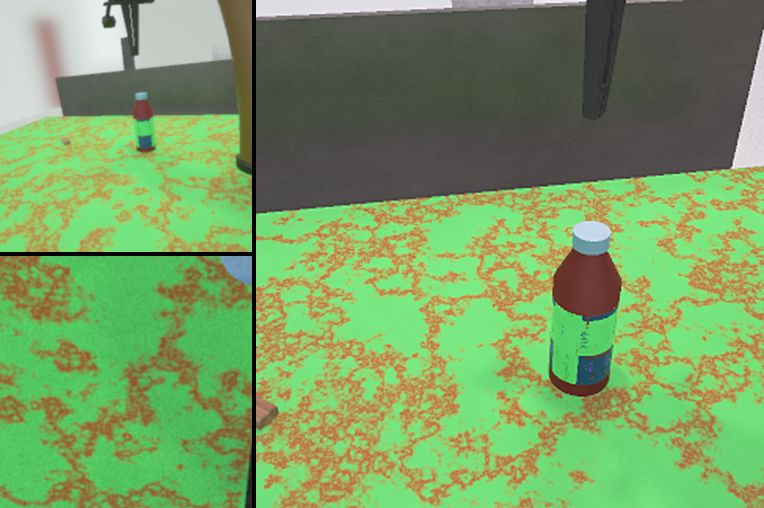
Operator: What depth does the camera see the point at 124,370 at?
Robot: ~45.4 cm
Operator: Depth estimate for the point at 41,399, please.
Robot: ~47.7 cm
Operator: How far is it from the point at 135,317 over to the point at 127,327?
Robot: ~1.0 cm
